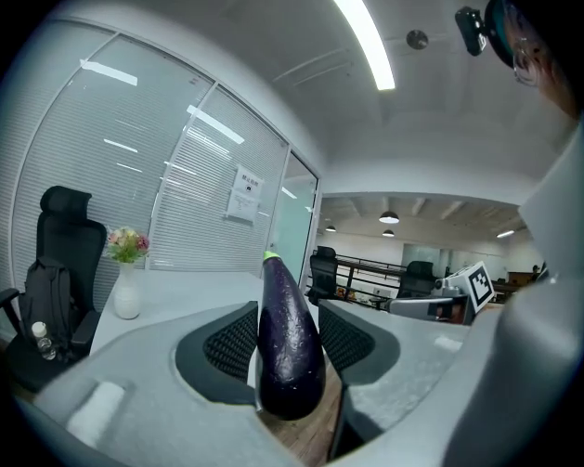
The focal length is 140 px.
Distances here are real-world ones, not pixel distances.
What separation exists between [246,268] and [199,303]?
819 millimetres

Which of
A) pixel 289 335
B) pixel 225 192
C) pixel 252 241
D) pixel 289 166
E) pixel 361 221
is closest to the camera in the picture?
pixel 289 335

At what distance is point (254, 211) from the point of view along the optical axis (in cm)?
138.1

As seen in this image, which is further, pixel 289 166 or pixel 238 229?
pixel 289 166

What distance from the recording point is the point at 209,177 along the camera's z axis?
3.240 feet

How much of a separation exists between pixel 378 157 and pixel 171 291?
3.058m

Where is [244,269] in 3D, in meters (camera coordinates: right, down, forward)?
(-0.478, 0.367, 1.353)

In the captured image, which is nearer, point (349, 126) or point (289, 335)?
point (289, 335)

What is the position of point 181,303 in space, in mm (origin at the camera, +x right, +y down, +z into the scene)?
(-504, 319, 505)

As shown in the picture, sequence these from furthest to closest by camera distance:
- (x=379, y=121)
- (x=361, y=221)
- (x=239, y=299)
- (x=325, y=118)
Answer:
(x=361, y=221) → (x=325, y=118) → (x=379, y=121) → (x=239, y=299)

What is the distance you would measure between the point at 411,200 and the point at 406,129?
3258 mm

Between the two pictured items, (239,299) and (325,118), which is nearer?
(239,299)

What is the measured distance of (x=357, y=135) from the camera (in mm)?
2324

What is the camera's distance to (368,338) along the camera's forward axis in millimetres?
55

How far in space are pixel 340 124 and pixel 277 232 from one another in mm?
2663

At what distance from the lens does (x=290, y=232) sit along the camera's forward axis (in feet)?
6.487

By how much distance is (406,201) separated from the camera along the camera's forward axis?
4.200 meters

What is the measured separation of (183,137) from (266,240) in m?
1.244

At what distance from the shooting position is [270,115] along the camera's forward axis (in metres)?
1.381

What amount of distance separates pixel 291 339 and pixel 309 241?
2.316 m

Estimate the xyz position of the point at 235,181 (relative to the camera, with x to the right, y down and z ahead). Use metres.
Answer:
(-0.509, -0.468, 1.169)

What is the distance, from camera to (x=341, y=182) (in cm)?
236.2

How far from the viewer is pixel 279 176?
1621mm
